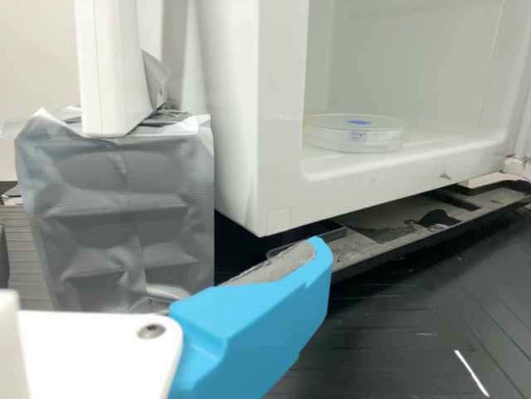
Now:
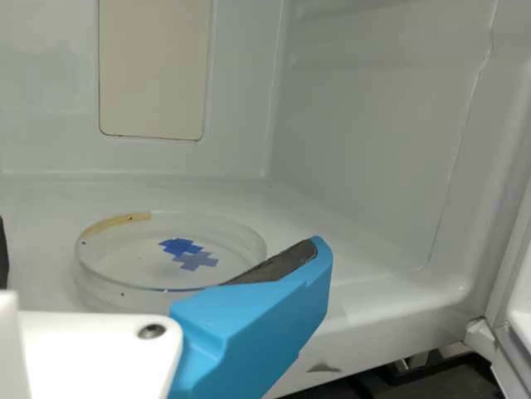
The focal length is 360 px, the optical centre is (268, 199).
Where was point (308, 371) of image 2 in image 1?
[439, 176]
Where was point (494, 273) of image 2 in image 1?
[519, 124]
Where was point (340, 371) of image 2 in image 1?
[450, 179]
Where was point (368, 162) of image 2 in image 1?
[426, 75]
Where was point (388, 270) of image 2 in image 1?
[456, 135]
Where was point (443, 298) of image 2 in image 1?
[494, 141]
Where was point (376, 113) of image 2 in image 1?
[429, 40]
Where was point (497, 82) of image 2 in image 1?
[514, 9]
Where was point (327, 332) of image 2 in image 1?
[446, 155]
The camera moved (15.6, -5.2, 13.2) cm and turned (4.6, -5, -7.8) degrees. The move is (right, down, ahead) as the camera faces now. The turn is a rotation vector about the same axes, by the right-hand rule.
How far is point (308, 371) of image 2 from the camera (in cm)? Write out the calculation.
In image 1: (439, 176)
Lens distortion: small
With the camera's turn undone = (439, 176) rotated by (-4.6, 5, 7.8) degrees = (479, 231)
Parallax in x = 479 - 308 = 171 px
Pixels from centre = 479 - 268 = 211 px
Depth = (focal length × move right - pixels from centre × move ahead) / parallax = (360 × 15.6 - 211 × 13.2) / 171 = (5616 - 2785.2) / 171 = 2830.8 / 171 = 16.6 cm
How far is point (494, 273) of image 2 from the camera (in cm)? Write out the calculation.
In image 1: (519, 124)
Lens distortion: small
With the camera's turn undone = (519, 124) rotated by (-4.6, 5, 7.8) degrees = (572, 188)
Parallax in y = 188 - 273 = -85 px
Pixels from centre = 188 - 199 = -11 px
Depth = (focal length × move down - pixels from centre × move ahead) / parallax = (360 × (-5.2) - (-11) × 13.2) / (-85) = (-1872 - (-145.2)) / (-85) = -1726.8 / (-85) = 20.3 cm
